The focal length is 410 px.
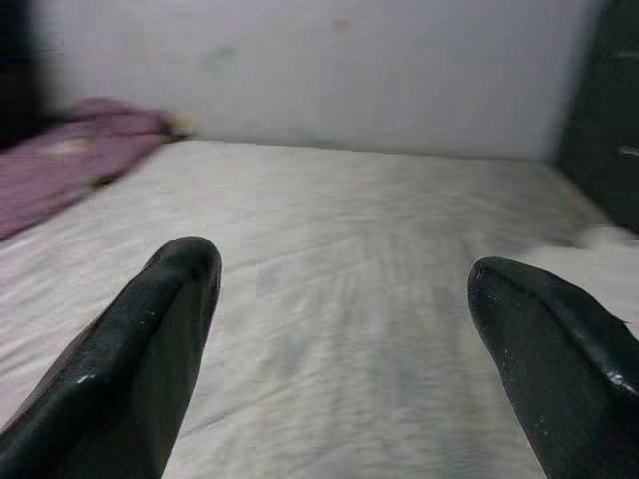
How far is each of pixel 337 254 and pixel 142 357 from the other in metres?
0.736

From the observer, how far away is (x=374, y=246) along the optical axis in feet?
2.694

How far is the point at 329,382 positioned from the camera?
52.0 cm

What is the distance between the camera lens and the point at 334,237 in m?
0.854

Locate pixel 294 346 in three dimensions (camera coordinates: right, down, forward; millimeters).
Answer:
(-43, 154, 575)

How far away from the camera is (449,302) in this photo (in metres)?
0.672

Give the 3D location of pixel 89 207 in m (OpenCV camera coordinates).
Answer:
(-0.566, -0.077, 0.969)

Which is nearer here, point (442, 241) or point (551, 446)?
point (551, 446)

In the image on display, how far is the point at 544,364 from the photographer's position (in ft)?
0.238

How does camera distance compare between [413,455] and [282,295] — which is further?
[282,295]

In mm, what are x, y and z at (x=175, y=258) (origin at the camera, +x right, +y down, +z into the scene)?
(-31, 4, 85)

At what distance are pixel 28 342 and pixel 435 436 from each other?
567mm

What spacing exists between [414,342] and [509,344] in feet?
1.731

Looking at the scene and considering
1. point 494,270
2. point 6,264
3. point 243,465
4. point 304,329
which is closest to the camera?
point 494,270

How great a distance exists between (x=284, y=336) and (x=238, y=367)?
0.082 metres

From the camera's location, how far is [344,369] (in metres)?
0.540

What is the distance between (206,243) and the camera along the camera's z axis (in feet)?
0.319

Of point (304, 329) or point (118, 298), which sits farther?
point (304, 329)

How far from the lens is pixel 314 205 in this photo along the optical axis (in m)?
0.990

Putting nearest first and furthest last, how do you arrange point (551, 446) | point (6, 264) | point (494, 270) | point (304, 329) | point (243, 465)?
point (551, 446) → point (494, 270) → point (243, 465) → point (304, 329) → point (6, 264)

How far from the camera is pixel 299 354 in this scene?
562 mm

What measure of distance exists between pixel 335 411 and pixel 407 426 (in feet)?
0.279

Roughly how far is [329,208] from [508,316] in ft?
2.935
